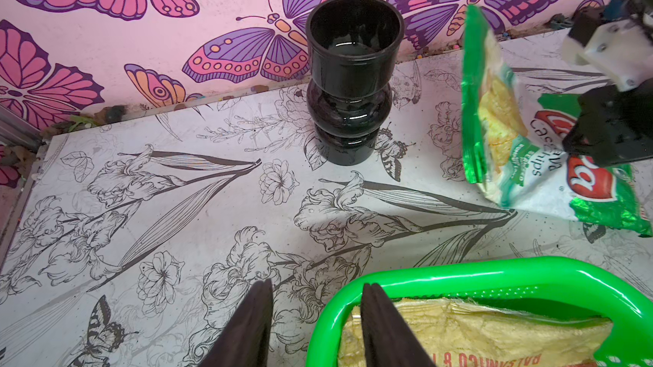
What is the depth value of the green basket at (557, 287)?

Its depth is about 20.5cm.

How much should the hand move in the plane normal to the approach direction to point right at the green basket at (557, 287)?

You'd move 19.2cm right and 9.6cm down.

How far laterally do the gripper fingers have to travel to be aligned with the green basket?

Approximately 19.2cm right.

